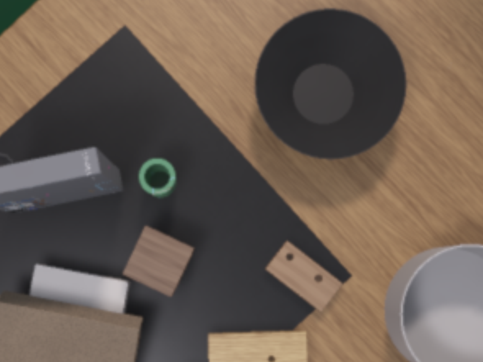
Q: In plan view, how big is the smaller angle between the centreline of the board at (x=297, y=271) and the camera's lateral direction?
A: 38°
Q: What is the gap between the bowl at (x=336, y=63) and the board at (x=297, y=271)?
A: 9.1 cm
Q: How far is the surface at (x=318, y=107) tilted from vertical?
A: 90°
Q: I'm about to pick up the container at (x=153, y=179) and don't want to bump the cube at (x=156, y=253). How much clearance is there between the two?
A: 3.1 cm
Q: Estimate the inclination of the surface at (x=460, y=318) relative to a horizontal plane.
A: 0°
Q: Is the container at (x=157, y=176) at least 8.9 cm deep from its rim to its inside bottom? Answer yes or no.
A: no
